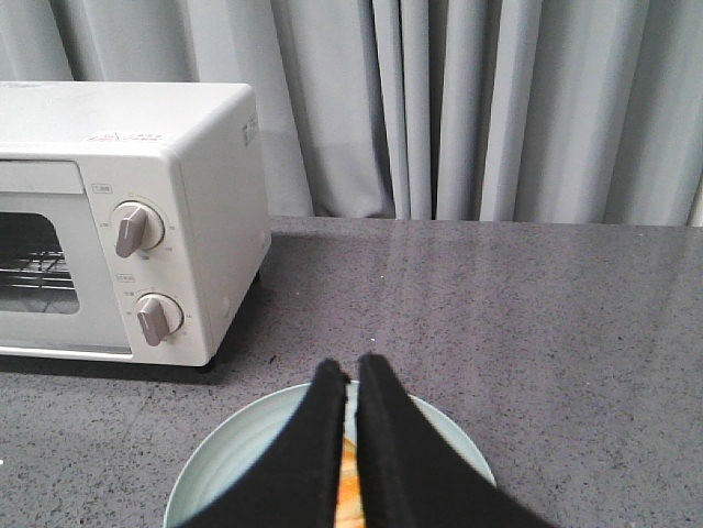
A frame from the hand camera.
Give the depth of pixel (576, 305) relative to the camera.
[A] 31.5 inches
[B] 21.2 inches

[B] 21.2 inches

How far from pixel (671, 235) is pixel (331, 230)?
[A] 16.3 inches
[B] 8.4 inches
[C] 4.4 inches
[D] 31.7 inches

[A] 16.3 inches

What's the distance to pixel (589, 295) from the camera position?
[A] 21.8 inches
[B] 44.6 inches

[A] 21.8 inches

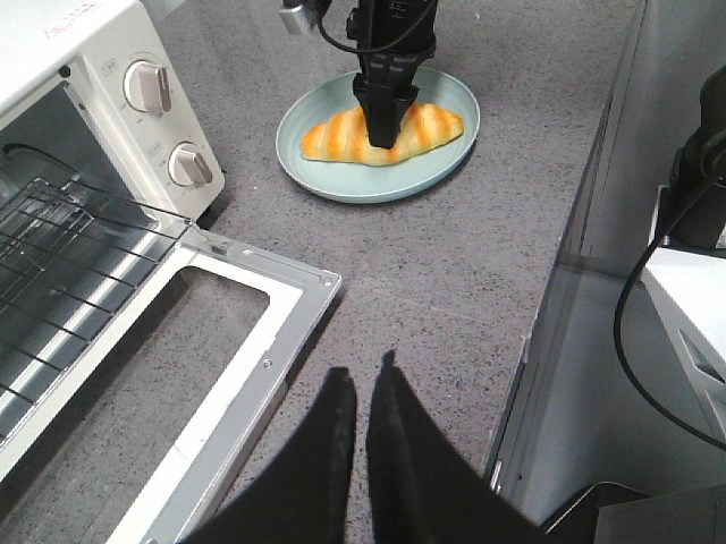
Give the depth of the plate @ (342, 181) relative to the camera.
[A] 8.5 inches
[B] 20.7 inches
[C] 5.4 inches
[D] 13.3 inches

[B] 20.7 inches

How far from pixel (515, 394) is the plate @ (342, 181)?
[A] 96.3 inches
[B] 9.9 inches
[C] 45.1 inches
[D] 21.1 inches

[B] 9.9 inches

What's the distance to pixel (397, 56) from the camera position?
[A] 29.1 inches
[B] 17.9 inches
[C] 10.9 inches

[B] 17.9 inches

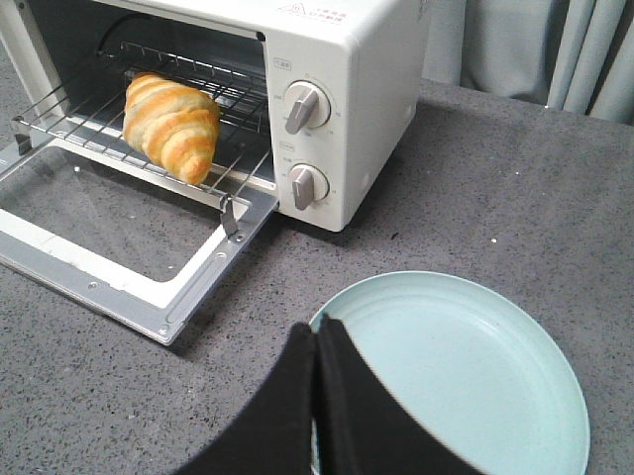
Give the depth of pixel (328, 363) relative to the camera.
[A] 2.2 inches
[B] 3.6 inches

[B] 3.6 inches

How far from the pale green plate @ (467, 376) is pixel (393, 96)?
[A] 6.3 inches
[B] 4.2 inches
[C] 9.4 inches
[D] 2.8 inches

[C] 9.4 inches

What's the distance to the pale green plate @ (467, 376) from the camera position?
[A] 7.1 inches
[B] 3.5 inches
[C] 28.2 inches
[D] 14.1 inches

[D] 14.1 inches

